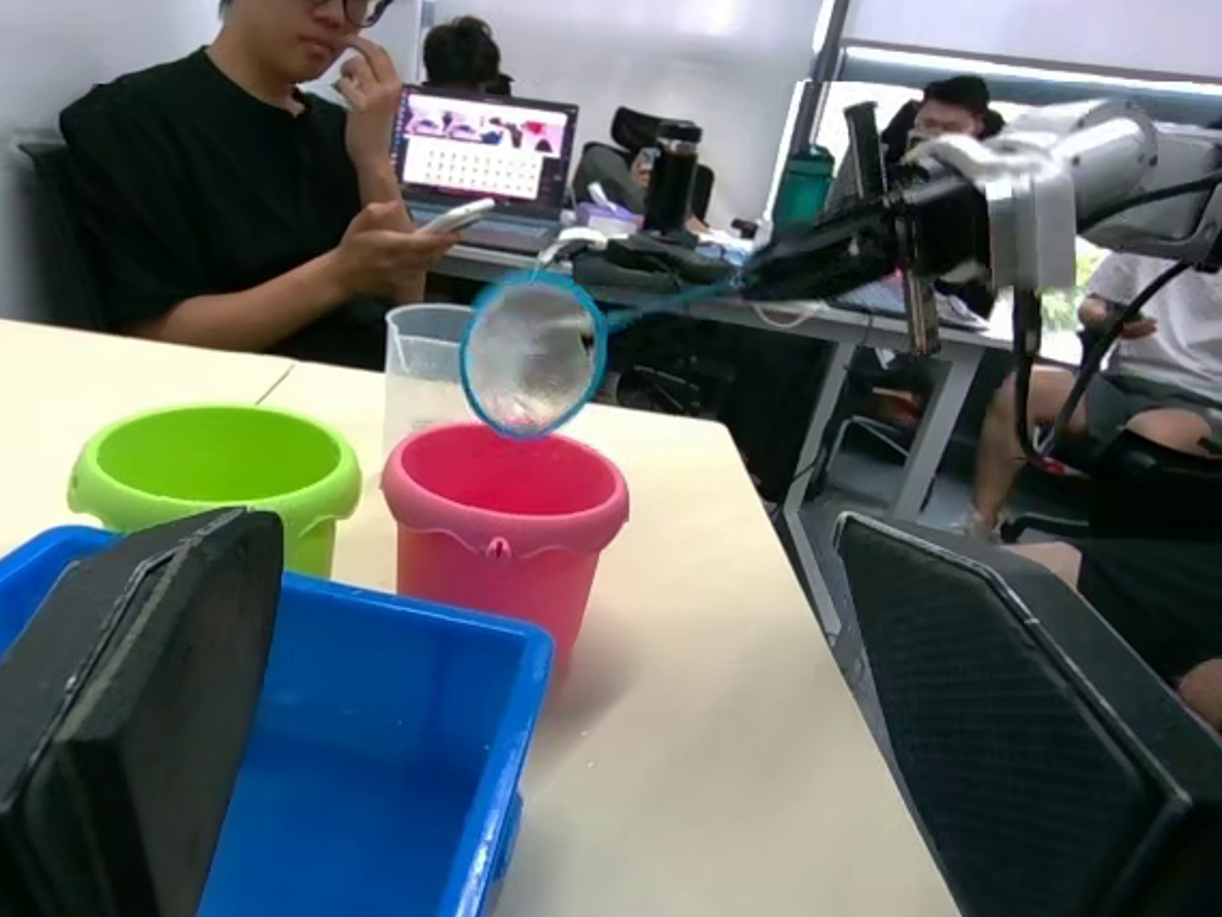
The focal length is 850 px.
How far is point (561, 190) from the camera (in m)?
1.512
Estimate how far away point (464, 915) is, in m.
0.197
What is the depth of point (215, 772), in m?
0.077
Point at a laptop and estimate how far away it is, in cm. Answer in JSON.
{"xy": [469, 147], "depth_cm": 150.8}
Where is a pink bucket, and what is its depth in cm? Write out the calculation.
Pixel: (507, 522)
Edges: (384, 484), (595, 570)
Size in pixels = √((595 − 384)² + (570 − 484)²) = 228 px
Real size ≈ 10.0 cm
Distance = focal length × real size / size in pixels = 850 × 10.0 / 228 = 37.3 cm
